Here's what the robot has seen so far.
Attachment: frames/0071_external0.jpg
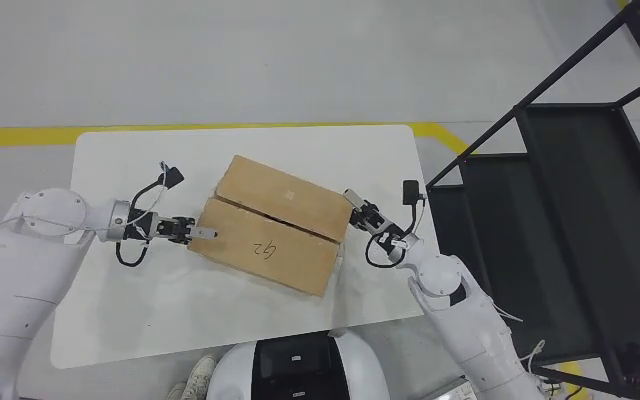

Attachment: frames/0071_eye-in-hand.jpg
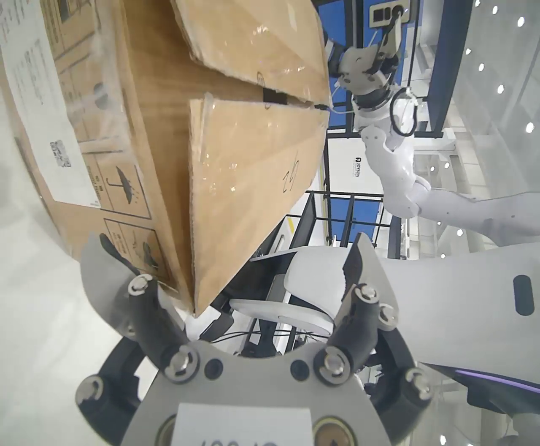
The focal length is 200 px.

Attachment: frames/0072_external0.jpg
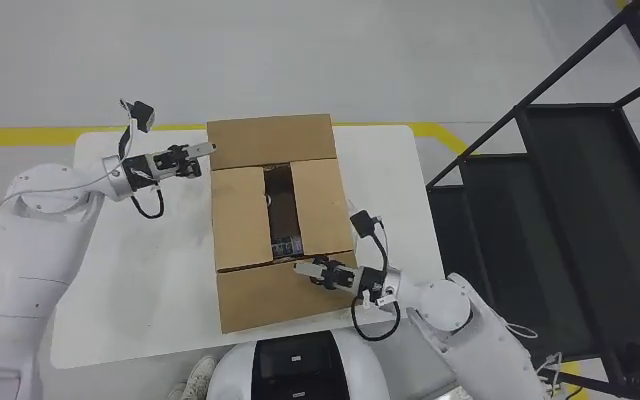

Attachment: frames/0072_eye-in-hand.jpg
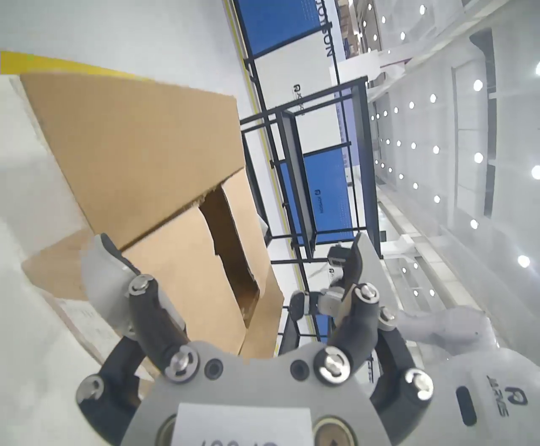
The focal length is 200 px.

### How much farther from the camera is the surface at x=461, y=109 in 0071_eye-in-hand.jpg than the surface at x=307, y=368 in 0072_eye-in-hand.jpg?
402.0cm

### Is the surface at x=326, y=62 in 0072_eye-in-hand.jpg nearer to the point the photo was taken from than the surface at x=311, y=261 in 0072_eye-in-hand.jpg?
Nope

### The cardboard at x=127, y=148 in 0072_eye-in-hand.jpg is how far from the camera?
13.7cm

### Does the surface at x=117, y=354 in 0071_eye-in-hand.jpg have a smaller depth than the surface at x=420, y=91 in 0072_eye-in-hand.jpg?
Yep

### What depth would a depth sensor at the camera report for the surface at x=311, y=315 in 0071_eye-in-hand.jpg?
50.4cm

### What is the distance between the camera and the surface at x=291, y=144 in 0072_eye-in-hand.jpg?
102.0cm

